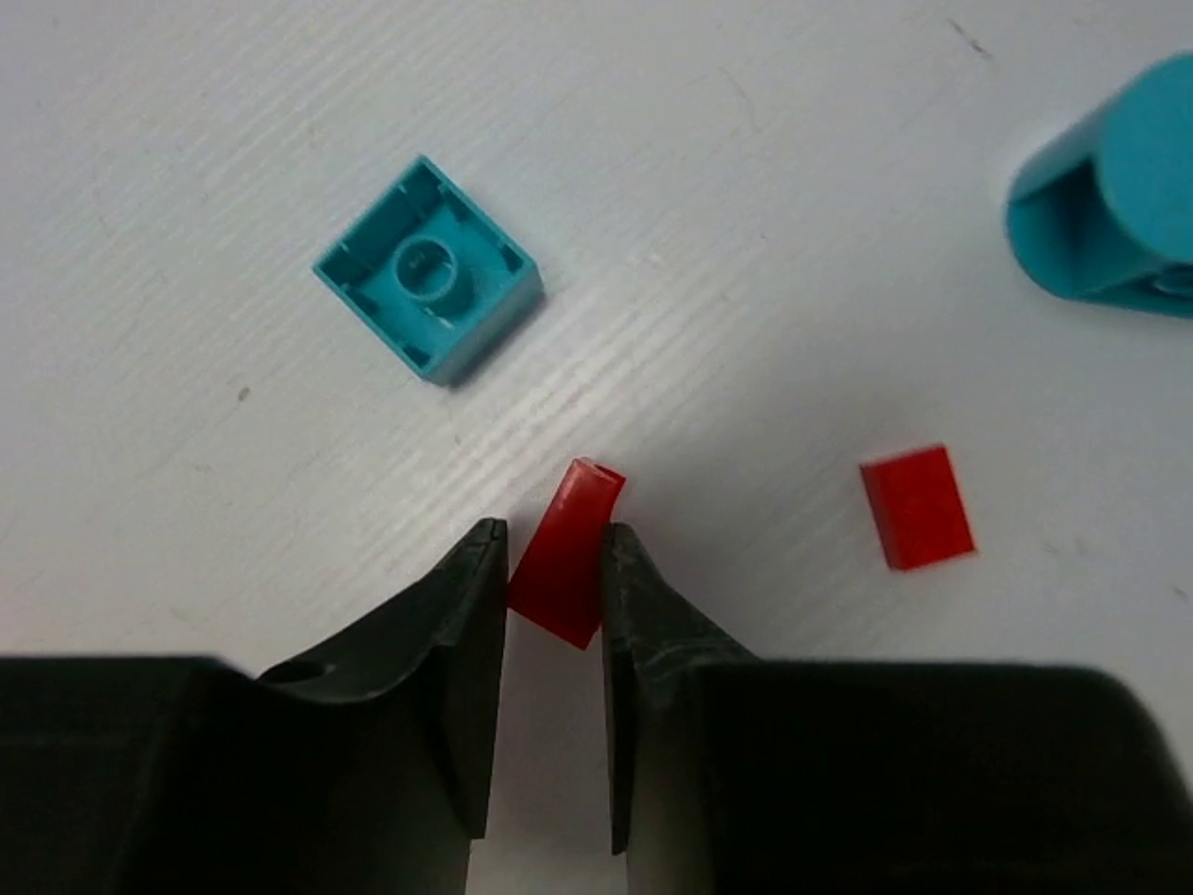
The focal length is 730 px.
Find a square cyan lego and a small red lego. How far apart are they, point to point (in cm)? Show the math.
Square cyan lego: pixel (424, 269), depth ≈ 14.8 cm
Small red lego: pixel (918, 508), depth ≈ 15.1 cm
Offset across the image ≈ 11.3 cm
Depth offset = 15.1 − 14.8 = 0.3 cm
Distance = √(offset across the image² + depth offset²) = √(11.3² + 0.3²) = 11.3 cm
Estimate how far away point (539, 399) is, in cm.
16.3
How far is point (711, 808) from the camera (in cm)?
3.4
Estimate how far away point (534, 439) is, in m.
0.163
